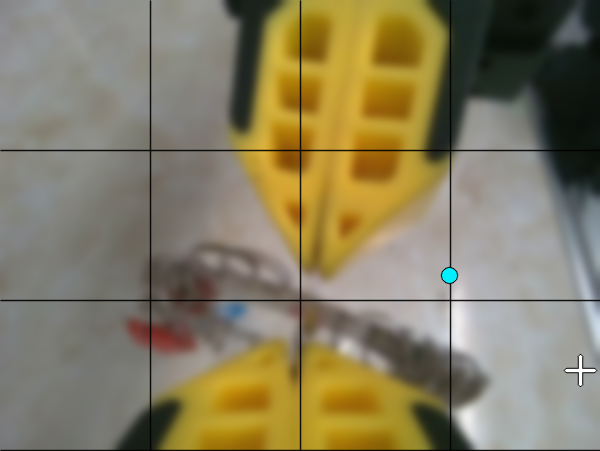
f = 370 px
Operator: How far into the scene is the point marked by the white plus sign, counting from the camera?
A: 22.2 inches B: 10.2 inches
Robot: B
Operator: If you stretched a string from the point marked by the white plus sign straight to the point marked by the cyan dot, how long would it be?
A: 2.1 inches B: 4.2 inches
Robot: B
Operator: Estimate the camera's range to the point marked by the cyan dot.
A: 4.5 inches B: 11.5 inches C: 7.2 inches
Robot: B
